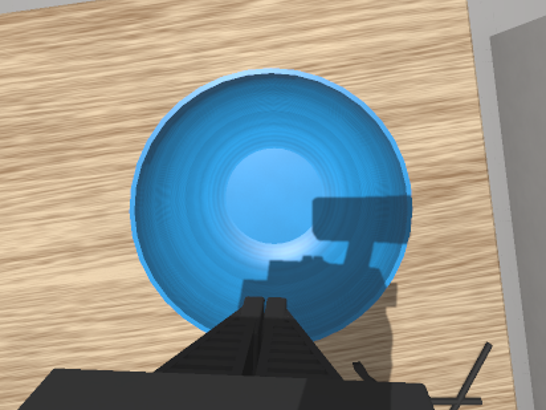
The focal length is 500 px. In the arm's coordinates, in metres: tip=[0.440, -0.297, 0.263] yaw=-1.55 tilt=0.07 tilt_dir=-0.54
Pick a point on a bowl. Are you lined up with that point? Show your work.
Bowl: at (271, 201)
Where the gripper would land: (277, 203)
Error right in the picture ≈ -0.004 m
Error up in the picture ≈ 0.002 m
Picture right, in the arm's axes = (cos(yaw), sin(yaw)) = (cos(-1.55), sin(-1.55)) = (0.021, -1.000)
Picture up, in the arm's axes = (-sin(yaw), cos(yaw)) = (1.000, 0.021)
Move = error right * picture right + error up * picture up = -0.004 * (0.021, -1.000) + 0.002 * (1.000, 0.021) = (0.002, 0.004) m
New position = tip + move = (0.440, -0.297) + (0.002, 0.004) = (0.442, -0.293) m
Distance to move = sqrt(0.002^2 + 0.004^2) = 0.004 m
Lined up (within 0.02 m)? 0.004 < 0.02, so yes
